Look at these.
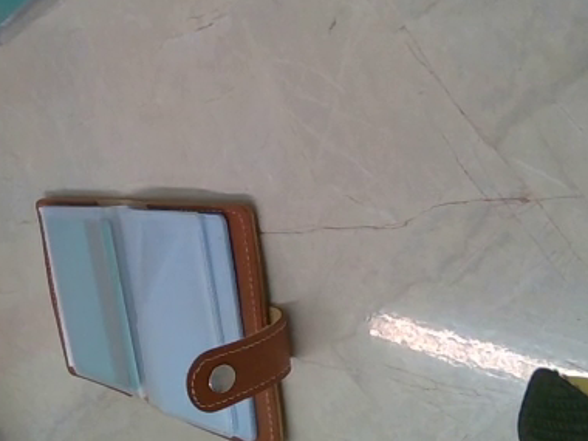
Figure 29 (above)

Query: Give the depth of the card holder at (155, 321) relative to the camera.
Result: 0.268 meters
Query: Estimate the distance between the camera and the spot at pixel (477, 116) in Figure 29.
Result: 0.171 meters
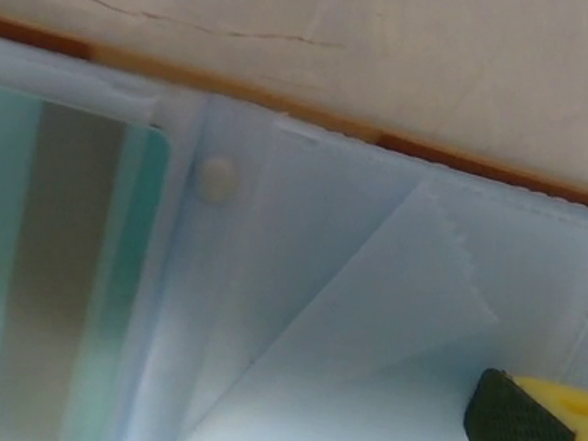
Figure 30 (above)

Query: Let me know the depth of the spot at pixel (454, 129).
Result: 0.095 meters
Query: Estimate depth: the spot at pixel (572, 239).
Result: 0.094 meters
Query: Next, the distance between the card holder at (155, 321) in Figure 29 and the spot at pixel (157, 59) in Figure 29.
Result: 0.114 meters
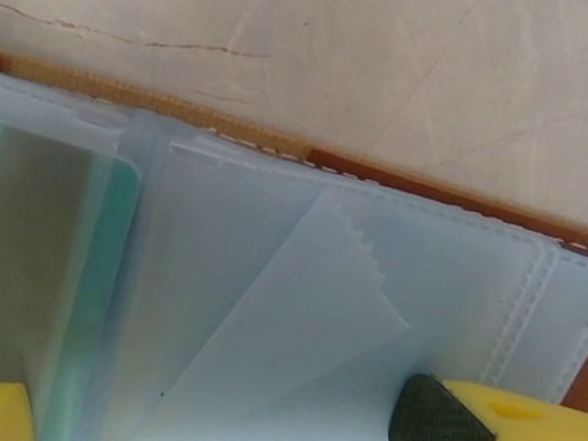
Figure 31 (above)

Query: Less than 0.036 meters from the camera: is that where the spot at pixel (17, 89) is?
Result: no
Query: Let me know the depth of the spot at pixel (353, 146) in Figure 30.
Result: 0.087 meters
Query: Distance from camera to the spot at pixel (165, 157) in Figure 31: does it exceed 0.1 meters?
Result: no
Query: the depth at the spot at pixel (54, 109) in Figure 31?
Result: 0.077 meters
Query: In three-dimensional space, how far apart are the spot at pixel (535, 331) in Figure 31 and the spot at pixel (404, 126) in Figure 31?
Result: 0.034 meters
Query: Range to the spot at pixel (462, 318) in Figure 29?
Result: 0.190 meters
